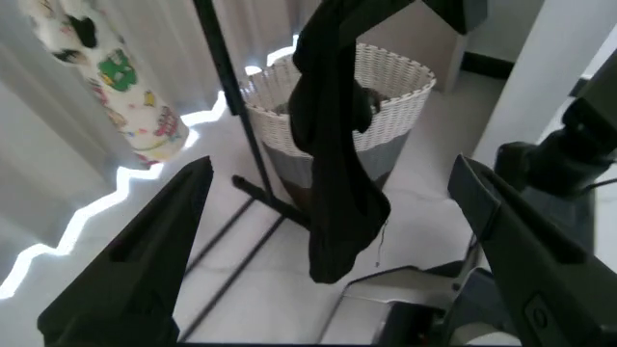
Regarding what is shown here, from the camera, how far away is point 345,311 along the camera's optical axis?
0.64 meters

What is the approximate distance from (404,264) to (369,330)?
37.8cm

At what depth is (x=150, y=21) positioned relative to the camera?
1.04 m

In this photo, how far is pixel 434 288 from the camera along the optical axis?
646 mm

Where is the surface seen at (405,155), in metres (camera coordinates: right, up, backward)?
(0.384, 0.079, -1.205)

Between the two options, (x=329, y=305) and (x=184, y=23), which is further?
(x=184, y=23)

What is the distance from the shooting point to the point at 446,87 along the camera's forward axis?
54.86 inches

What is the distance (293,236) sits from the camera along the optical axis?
1.03m

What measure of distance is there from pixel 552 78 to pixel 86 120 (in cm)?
129.2

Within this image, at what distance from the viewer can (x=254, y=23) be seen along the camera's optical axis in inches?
55.46

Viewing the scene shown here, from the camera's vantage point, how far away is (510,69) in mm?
1363

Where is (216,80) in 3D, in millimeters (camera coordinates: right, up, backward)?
(-388, 418, -1361)

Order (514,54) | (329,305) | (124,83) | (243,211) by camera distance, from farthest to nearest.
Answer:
(514,54), (243,211), (329,305), (124,83)

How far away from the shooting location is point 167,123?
1.522 ft

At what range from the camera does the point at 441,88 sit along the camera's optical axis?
1408mm

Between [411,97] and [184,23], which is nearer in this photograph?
[411,97]

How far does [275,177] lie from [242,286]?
369 mm

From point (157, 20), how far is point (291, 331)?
1082 mm

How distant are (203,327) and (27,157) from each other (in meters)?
0.73

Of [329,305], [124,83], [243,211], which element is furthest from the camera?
[243,211]

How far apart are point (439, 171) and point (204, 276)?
0.88 metres

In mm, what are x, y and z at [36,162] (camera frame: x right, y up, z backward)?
(-822, 43, -945)
